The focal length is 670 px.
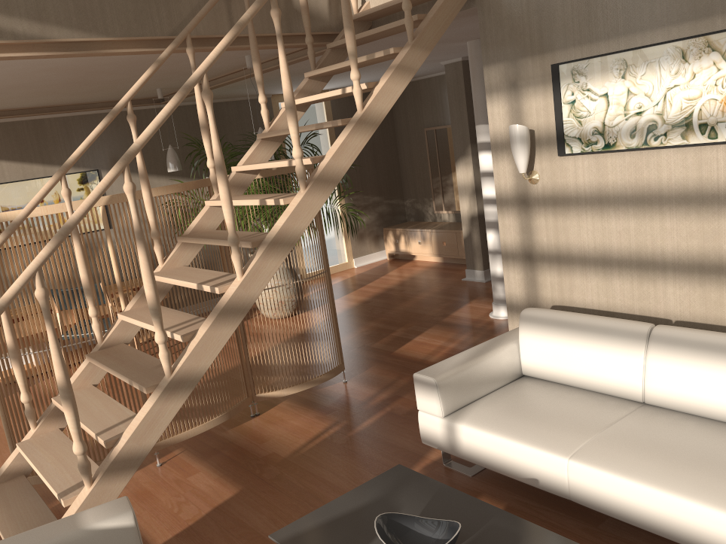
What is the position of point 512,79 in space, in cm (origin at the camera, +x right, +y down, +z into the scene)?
(85, -110, 381)

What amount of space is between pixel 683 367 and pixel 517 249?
1365mm

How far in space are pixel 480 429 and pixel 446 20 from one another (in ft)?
7.32

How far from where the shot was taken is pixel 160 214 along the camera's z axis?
7.46 metres

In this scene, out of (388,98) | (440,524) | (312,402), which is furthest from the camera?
(312,402)

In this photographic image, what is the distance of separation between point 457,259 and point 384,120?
2340mm

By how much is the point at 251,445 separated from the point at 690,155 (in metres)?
2.93

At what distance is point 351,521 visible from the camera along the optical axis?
2.63m

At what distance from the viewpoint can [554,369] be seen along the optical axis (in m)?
3.42

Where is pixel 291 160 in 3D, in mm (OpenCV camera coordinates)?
(-370, -580, 3474)

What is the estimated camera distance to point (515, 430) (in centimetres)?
300

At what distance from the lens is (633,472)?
254 centimetres

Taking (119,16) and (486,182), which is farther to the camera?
(486,182)

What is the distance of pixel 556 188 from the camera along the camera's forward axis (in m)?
3.76

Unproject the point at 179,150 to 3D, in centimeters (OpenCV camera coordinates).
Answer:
(-207, -138, 754)

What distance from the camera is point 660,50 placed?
3.13m

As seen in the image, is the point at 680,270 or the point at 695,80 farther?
the point at 680,270

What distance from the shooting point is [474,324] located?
592cm

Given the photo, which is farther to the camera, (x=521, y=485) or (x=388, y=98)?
(x=388, y=98)

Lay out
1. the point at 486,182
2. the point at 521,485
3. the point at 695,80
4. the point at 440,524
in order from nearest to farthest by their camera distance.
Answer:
the point at 440,524, the point at 695,80, the point at 521,485, the point at 486,182

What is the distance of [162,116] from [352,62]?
3.52 ft

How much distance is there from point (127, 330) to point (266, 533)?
135 cm

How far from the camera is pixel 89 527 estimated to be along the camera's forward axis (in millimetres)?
2328
